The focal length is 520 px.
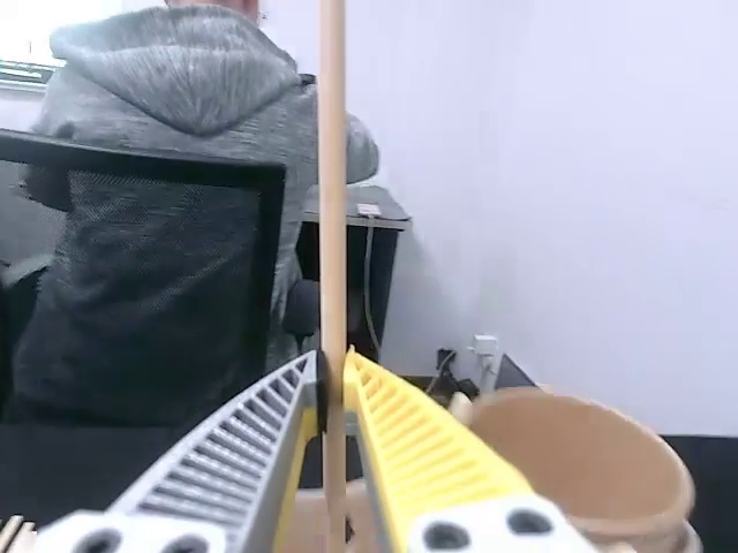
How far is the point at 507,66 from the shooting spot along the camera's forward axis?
1477mm

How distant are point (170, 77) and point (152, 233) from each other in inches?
7.76

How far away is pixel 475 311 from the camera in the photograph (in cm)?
161.4

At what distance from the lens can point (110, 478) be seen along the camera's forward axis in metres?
0.415

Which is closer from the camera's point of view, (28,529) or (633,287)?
(28,529)

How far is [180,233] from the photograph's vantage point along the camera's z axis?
0.700 meters

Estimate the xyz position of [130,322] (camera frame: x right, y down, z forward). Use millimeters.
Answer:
(-311, 71, 725)

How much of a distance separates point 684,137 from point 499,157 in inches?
23.69

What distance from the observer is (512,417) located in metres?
0.222

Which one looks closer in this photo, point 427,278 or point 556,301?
point 556,301

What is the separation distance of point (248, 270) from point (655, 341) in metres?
0.743

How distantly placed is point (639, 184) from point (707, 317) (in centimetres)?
28.7

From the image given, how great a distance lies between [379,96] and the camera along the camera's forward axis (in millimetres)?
1664

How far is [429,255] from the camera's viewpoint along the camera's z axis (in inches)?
67.90

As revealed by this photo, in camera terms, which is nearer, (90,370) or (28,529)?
(28,529)

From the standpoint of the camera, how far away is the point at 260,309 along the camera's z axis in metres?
0.777

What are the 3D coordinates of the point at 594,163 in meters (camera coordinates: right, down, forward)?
(0.515, -0.232, 1.138)

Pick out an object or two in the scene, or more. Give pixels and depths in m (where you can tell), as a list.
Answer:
- cup (577,456): 0.217 m
- chopstick (332,206)
